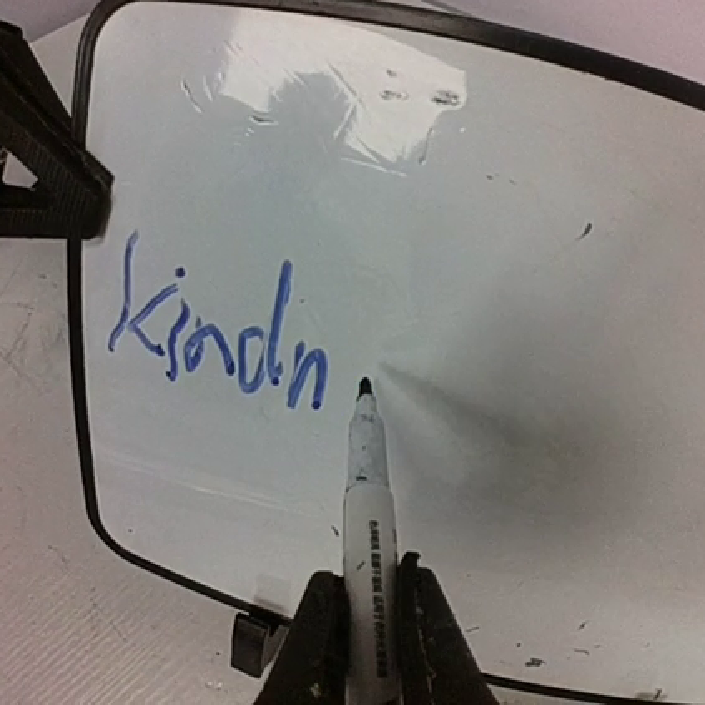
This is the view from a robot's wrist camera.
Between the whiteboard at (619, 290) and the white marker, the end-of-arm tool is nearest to the white marker.
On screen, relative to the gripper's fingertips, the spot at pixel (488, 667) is lower.
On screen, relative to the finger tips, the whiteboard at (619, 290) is higher.
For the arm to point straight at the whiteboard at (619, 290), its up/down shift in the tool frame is 3.6 cm up.
